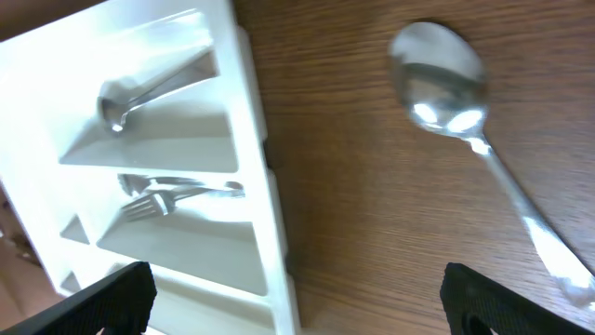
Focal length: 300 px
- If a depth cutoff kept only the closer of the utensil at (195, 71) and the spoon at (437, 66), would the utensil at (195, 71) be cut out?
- yes
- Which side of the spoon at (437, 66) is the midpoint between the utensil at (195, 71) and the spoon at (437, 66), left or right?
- left
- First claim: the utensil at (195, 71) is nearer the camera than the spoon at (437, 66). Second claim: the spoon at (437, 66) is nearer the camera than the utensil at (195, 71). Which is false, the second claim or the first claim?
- the first claim
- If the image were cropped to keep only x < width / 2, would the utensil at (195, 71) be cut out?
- no
